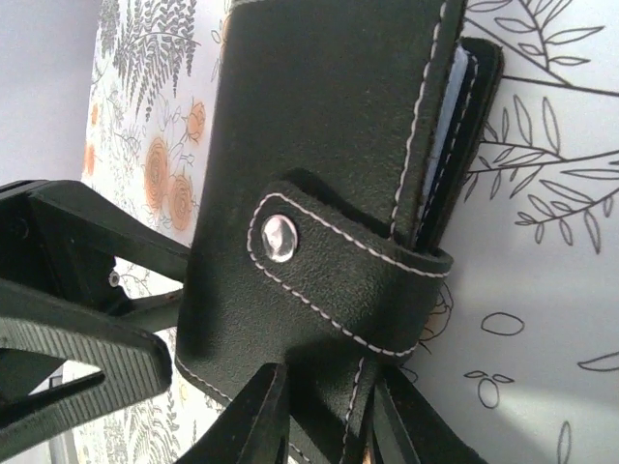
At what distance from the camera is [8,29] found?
36.0 cm

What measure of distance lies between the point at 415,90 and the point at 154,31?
8.73 inches

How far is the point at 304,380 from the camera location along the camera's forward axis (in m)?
0.087

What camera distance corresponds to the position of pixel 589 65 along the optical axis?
0.065 m

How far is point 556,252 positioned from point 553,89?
28 mm

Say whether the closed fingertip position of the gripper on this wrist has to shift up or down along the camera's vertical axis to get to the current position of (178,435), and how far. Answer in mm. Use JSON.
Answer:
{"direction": "down", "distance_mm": 65}

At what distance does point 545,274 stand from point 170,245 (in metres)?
0.113

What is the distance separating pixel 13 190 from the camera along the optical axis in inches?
6.14

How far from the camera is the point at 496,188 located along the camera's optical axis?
0.077 metres

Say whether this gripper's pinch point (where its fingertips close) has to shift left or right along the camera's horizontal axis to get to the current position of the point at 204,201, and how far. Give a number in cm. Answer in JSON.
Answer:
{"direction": "left", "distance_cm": 3.2}

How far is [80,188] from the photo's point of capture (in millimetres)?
162

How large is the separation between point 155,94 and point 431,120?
0.209 meters

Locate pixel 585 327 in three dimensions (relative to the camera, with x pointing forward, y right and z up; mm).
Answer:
(65, 45, -15)

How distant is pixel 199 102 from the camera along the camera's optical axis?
0.616 ft

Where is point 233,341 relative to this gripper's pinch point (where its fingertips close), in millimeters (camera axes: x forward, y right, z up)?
(7, -24, 8)

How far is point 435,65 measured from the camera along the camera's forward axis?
0.064 metres

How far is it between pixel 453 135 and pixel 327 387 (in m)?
0.055

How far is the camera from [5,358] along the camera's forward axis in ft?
0.462

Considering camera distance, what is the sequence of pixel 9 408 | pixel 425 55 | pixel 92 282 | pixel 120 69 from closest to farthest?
1. pixel 425 55
2. pixel 9 408
3. pixel 92 282
4. pixel 120 69

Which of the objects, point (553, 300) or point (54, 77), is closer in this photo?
point (553, 300)

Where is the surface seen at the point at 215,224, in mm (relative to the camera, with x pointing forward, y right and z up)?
(103, -23, 2)

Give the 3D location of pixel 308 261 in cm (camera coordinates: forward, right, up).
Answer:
(8.1, 0.0, -0.6)

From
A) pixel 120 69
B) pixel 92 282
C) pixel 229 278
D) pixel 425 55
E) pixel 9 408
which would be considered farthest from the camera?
pixel 120 69

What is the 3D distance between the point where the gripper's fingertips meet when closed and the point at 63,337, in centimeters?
6.9

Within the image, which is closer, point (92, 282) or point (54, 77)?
point (92, 282)

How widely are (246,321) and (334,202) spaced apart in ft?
0.124

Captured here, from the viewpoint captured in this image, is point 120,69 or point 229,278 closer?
point 229,278
